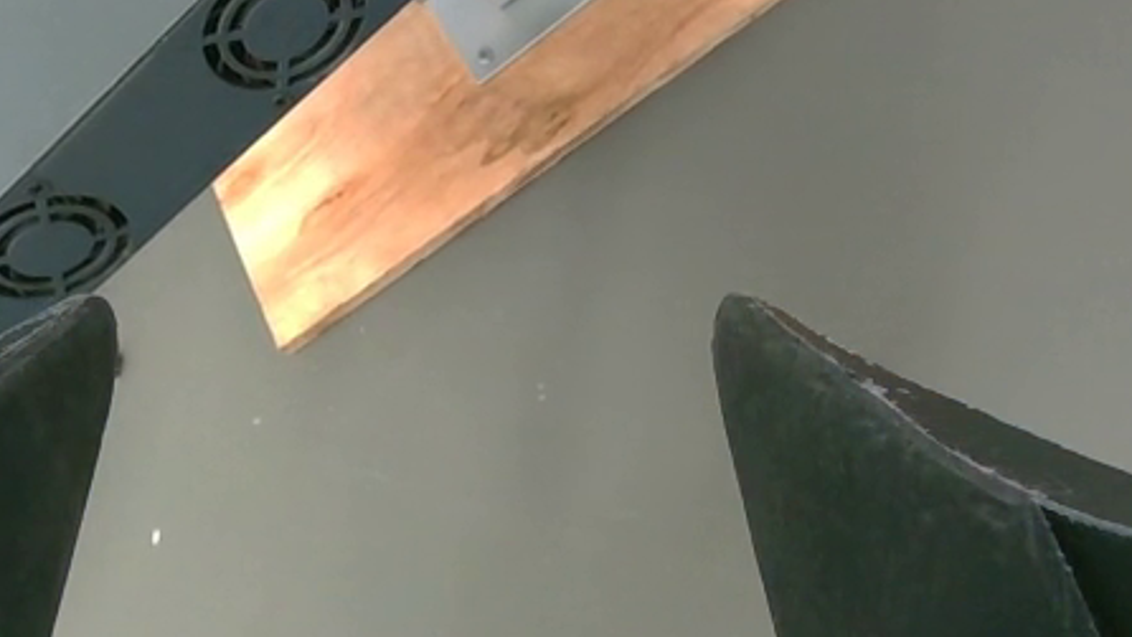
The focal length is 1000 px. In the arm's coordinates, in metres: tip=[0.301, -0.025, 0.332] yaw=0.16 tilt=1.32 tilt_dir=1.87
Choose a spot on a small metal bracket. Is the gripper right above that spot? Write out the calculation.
Small metal bracket: pixel (493, 24)
Going straight down, the gripper lands at: (774, 508)
Gap right in the picture: about -0.114 m
Gap up in the picture: about 0.254 m
Picture right, in the arm's axes = (cos(yaw), sin(yaw)) = (cos(0.16), sin(0.16)) = (0.987, 0.159)
Picture up, in the arm's axes = (-sin(yaw), cos(yaw)) = (-0.159, 0.987)
Move = gap right * picture right + gap up * picture up = -0.114 * (0.987, 0.159) + 0.254 * (-0.159, 0.987) = (-0.153, 0.233) m
Target = tip + move = (0.301, -0.025) + (-0.153, 0.233) = (0.148, 0.208) m
Length of the move = sqrt((-0.153)^2 + 0.233^2) = 0.279 m
Lined up (within 0.02 m)? 0.279 >= 0.02, so no
